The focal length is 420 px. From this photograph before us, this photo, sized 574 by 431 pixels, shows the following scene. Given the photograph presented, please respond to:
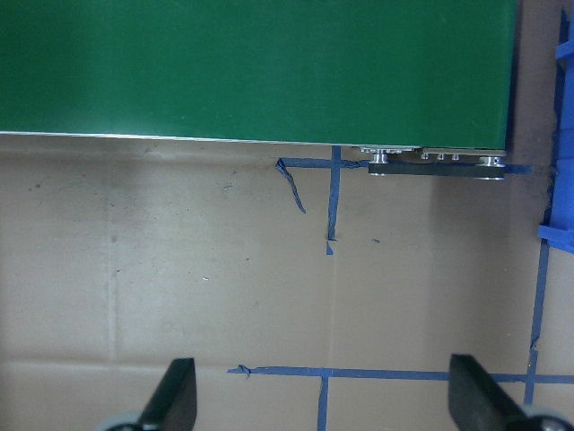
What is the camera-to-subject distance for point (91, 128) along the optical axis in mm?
387

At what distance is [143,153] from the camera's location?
0.458 metres

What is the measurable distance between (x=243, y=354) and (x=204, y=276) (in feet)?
0.332

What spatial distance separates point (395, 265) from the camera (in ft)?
1.537

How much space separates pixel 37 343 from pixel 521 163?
0.585m

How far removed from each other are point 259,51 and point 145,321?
31.9 centimetres

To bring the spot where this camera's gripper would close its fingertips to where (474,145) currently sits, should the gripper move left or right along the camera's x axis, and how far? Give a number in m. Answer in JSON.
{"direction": "right", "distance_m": 0.159}

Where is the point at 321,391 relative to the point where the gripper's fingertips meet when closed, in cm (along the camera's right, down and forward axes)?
(2.6, 14.7, 32.5)

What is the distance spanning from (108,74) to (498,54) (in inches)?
14.04

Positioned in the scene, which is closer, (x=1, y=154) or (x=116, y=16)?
(x=116, y=16)

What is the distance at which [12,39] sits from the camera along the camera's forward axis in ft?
1.251

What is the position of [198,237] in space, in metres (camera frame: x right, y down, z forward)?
(-0.101, 0.025, 0.468)

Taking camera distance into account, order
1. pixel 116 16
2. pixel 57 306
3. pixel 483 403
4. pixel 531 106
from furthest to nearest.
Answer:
pixel 57 306 > pixel 531 106 > pixel 116 16 > pixel 483 403

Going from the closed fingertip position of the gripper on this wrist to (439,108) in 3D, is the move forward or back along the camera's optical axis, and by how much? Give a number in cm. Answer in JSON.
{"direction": "forward", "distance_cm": 22.2}

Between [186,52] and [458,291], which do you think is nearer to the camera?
[186,52]

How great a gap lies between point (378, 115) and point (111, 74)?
0.248m

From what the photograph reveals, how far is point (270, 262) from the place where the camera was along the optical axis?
47.0cm

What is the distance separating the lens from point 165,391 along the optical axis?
4.76 inches

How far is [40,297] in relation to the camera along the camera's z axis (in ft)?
1.565

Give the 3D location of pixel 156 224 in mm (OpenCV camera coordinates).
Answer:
(-148, 10, 467)

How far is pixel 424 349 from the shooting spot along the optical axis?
0.478 meters

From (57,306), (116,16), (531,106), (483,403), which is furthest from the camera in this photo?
(57,306)

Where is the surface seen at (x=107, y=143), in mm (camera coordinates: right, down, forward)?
(-199, -79, 458)

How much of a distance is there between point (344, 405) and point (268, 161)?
29.6 centimetres

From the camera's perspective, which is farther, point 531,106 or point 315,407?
point 315,407

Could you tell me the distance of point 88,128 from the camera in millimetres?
387

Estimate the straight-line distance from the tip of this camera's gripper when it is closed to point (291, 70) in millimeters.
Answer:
291
